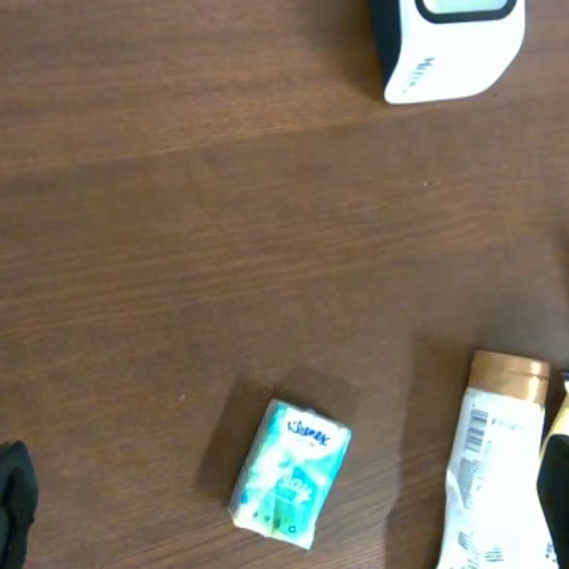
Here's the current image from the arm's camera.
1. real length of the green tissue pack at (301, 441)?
77 millimetres
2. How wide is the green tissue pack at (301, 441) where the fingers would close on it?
52 millimetres
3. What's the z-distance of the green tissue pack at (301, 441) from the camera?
309 millimetres
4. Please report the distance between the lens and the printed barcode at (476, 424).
336 millimetres
